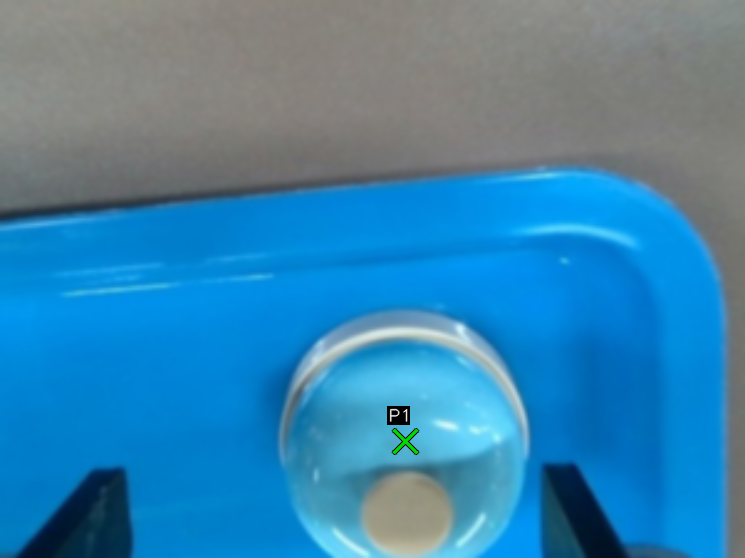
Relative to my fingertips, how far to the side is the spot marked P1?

Right 1.6 centimeters.

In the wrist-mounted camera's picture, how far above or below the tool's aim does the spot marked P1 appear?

Up 1.3 centimeters.

